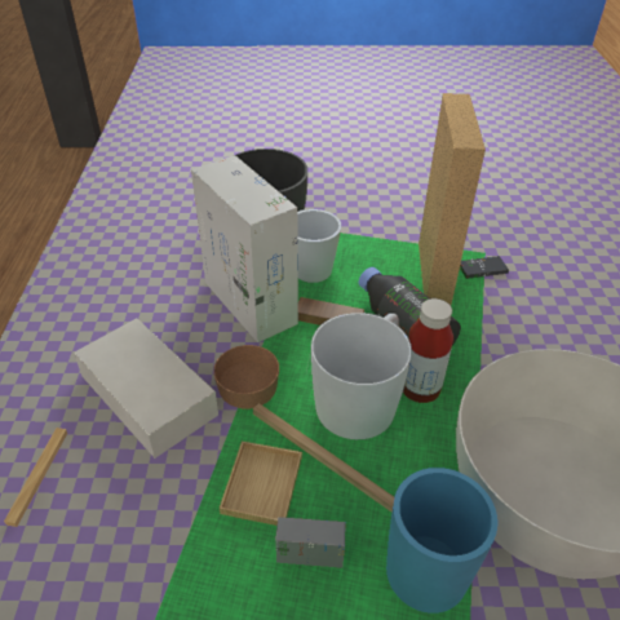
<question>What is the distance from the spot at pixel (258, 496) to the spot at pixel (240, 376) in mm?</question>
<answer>156</answer>
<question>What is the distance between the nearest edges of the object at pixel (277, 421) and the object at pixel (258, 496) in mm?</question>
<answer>9</answer>
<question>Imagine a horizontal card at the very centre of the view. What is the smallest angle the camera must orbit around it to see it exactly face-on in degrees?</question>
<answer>47</answer>
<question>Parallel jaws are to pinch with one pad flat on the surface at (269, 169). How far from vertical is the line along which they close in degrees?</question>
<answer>86</answer>
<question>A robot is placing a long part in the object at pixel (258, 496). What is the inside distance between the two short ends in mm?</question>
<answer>75</answer>
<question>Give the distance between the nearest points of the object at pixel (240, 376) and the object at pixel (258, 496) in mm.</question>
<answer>49</answer>
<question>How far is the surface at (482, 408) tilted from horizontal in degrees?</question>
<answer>75</answer>
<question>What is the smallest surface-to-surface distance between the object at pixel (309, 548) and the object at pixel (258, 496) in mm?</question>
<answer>13</answer>
